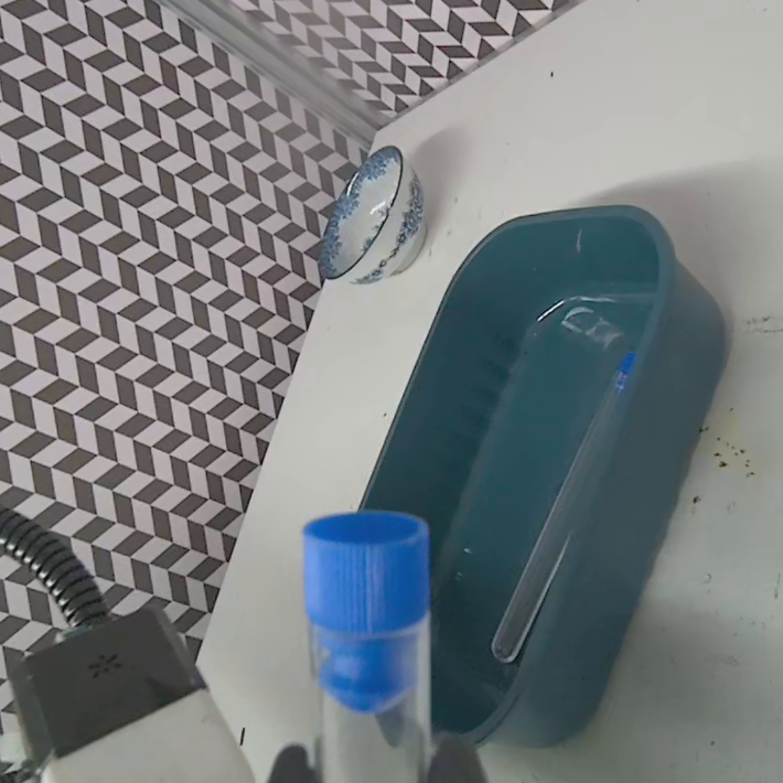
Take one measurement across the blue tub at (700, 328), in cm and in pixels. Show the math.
Actual span ~ 15.5 cm
Edge pixels: (394, 411), (669, 519)
Apparent span = sqrt((669 - 394)**2 + (519 - 411)**2) = 295 px
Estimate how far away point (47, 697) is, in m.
0.12
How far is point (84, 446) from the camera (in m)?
0.68
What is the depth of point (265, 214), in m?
0.79
